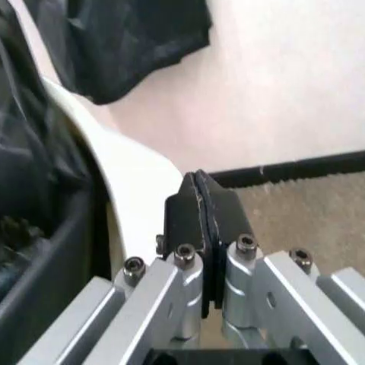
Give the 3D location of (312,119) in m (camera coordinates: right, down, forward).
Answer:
(0.281, -0.102, 0.549)

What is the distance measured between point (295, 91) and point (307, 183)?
22.1 centimetres

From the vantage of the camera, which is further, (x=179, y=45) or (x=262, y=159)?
(x=262, y=159)

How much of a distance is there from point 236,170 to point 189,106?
20.5 centimetres

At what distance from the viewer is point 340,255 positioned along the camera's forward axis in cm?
55.5

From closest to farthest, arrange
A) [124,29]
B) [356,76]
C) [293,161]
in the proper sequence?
1. [124,29]
2. [356,76]
3. [293,161]

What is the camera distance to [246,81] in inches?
19.84

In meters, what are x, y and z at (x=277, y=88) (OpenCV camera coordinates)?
(0.192, -0.143, 0.509)

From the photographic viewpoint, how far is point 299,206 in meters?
0.632

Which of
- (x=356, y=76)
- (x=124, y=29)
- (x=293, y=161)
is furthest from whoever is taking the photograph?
(x=293, y=161)

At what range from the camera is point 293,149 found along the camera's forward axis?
0.609 metres

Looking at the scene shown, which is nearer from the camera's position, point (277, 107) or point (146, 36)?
point (146, 36)

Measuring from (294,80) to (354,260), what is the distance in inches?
12.47

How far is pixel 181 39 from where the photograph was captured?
1.364 feet

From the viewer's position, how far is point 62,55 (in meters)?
0.394

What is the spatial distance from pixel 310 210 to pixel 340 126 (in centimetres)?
16.0

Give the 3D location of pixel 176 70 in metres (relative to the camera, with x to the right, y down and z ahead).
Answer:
(-0.013, -0.171, 0.502)

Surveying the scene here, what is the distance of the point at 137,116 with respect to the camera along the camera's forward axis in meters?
0.583

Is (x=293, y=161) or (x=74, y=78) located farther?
(x=293, y=161)

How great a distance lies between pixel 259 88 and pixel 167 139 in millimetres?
234

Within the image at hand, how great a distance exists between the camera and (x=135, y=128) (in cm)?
60.9

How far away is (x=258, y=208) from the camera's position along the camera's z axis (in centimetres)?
66.1
